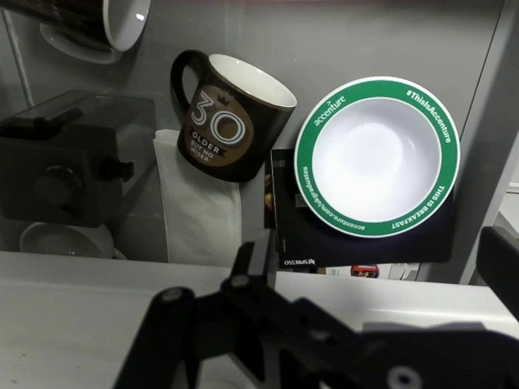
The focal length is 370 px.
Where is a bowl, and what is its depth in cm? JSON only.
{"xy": [378, 140], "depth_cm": 40.4}
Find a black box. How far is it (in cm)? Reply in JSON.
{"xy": [315, 246], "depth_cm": 45.4}
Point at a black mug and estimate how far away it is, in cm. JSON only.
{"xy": [240, 109], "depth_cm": 31.6}
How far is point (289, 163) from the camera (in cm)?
42.7
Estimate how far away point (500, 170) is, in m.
0.369
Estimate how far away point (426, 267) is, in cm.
49.0
